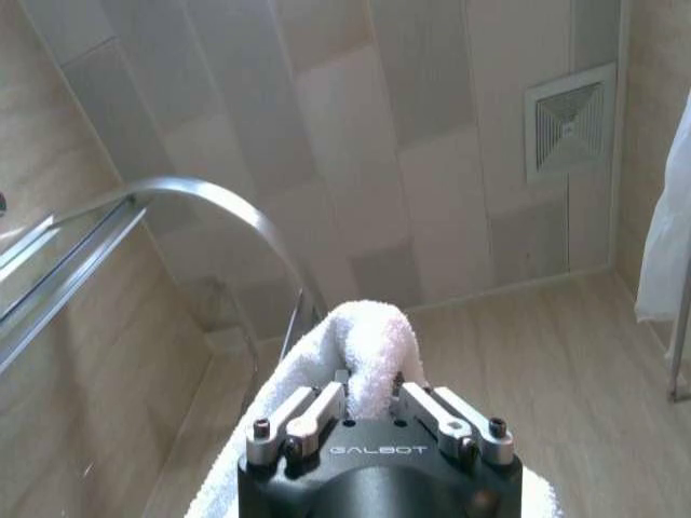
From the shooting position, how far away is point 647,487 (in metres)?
0.977

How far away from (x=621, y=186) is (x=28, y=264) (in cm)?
214.8

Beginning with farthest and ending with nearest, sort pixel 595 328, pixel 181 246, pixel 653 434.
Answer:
pixel 181 246 > pixel 595 328 > pixel 653 434

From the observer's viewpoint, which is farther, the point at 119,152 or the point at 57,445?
the point at 119,152

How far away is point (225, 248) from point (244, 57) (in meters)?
0.669

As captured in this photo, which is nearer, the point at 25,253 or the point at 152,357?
the point at 25,253

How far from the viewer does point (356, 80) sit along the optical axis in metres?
1.293

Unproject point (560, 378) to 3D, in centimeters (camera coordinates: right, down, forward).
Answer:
(76.3, 30.8, 125.9)

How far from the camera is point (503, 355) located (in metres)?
1.398

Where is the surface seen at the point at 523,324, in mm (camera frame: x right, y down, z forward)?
(725, 187, 1462)

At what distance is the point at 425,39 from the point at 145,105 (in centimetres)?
112.6

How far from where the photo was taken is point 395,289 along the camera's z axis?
167.4cm

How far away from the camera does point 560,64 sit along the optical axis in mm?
1190

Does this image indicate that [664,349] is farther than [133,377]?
No

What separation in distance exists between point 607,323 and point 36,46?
2363 mm

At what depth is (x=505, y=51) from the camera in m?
1.193

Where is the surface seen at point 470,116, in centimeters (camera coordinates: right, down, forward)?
(44.7, -41.2, 129.7)

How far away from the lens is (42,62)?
4.554 ft

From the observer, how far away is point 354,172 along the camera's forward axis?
144.6 centimetres

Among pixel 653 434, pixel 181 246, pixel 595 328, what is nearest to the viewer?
pixel 653 434

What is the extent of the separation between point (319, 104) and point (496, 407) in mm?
1071

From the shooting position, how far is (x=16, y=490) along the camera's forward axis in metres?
1.076

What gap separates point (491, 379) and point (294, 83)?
1.132 meters
